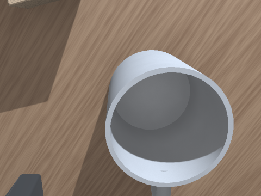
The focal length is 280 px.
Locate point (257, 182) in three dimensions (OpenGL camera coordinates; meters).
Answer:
(0.126, -0.084, -0.287)

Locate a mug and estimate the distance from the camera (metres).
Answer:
(166,120), 0.261 metres

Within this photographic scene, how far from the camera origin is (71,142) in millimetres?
266

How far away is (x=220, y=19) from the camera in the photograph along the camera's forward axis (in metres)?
0.24

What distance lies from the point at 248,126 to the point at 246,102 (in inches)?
0.91

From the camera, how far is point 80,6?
0.23 meters

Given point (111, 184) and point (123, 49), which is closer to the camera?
point (123, 49)

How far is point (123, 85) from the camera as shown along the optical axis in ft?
0.54

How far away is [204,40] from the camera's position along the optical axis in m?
0.25

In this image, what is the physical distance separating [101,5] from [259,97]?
0.536 feet

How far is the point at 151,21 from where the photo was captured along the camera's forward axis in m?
0.24

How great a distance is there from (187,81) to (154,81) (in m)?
0.03

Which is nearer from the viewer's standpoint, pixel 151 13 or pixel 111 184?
pixel 151 13

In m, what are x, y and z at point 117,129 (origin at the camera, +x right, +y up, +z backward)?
(-0.010, -0.024, -0.215)

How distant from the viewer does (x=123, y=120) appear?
0.26m

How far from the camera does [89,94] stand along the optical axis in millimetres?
255

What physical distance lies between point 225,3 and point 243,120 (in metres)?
0.11
